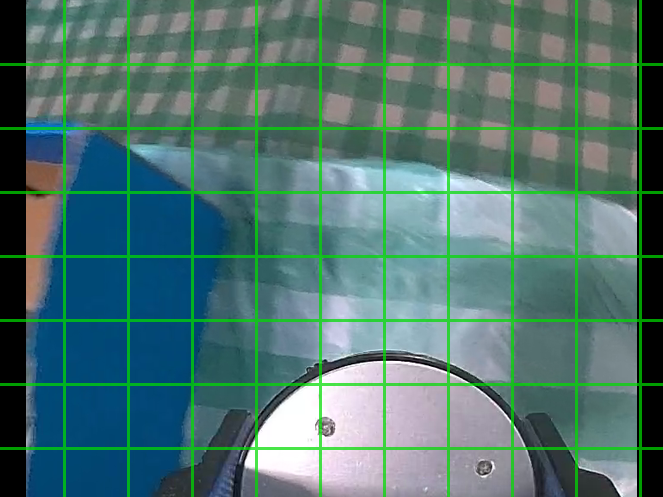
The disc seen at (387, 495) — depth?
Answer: Somewhere near 9.4 cm.
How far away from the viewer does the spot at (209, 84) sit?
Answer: About 67.2 cm from the camera.
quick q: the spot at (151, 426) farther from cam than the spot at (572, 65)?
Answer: No
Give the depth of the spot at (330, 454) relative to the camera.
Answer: Approximately 9.8 cm.
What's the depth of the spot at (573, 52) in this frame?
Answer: 57.7 cm or so.
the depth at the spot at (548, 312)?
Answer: The depth is 20.9 cm.
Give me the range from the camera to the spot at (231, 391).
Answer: Close to 23.1 cm.
